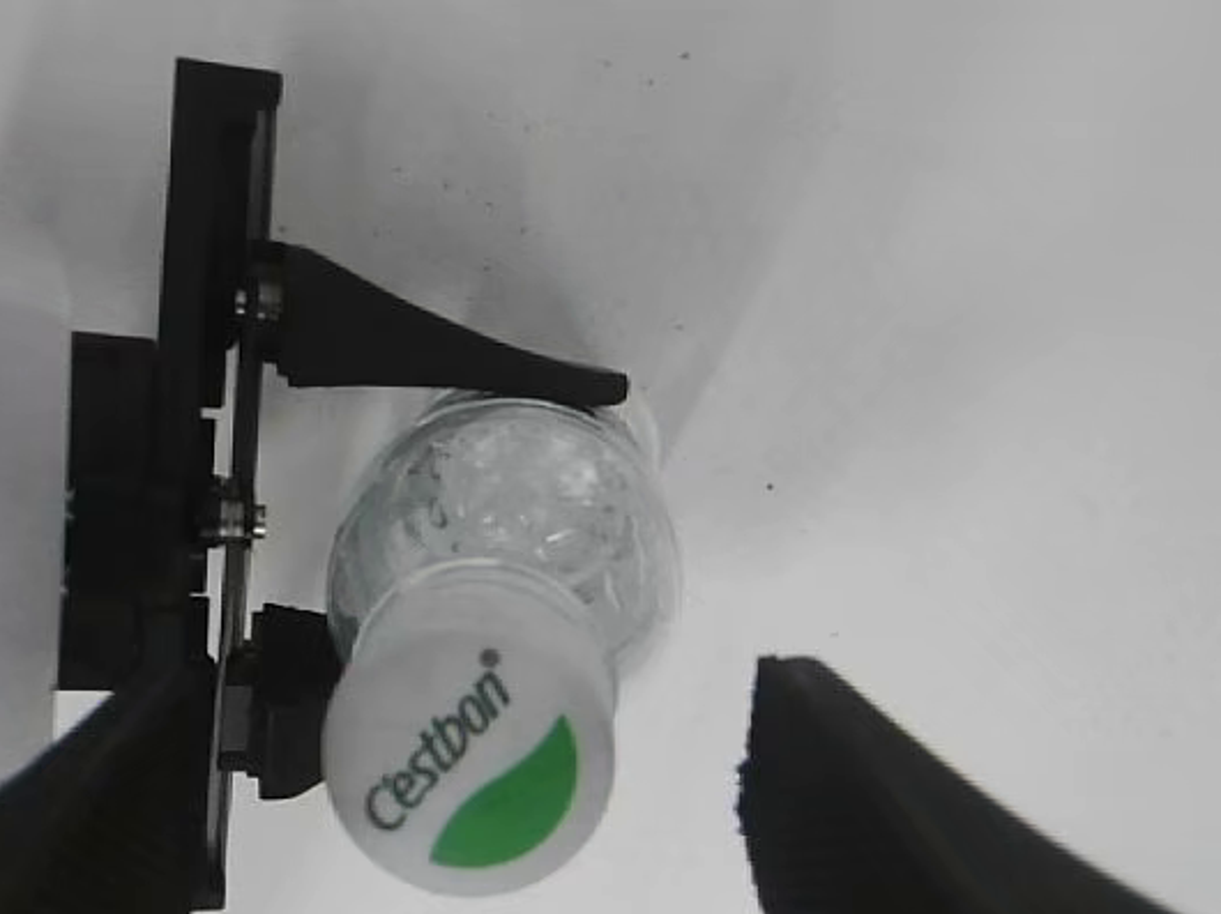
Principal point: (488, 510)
> How is the bottle positioned relative to the camera? Give its x, y, z in centimetres, where the axes are x right, y down, z forward.
[-0.4, 1.2, 12.0]
